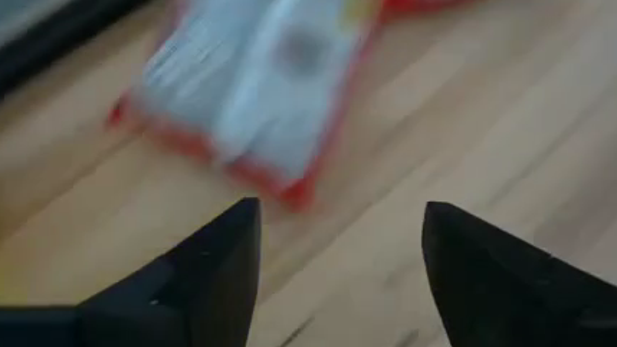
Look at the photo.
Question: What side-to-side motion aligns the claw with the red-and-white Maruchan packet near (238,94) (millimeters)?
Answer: About 47 mm to the left.

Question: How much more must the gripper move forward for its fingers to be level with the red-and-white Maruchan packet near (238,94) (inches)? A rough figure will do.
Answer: Approx. 6 in.

